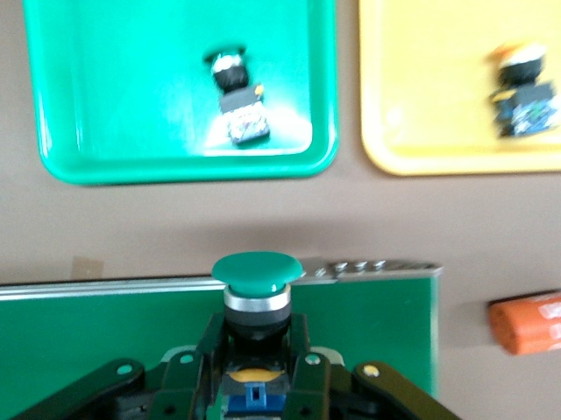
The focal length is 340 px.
From this vantage point, how far off is the surface at <485, 232>? Round it. Spell it out.

twelve inches

Is the surface at <96, 338> in front of the surface at <31, 226>, as seen from the camera?

yes

depth from camera for the surface at <424, 255>
Round it. Spell it out.

thirteen inches

30 inches — is the surface at <513, 128> closer than that to the camera?

yes

Give me the direct distance from the surface at <424, 255> to the surface at <31, 226>. Round it. Spell it out.

fifteen inches

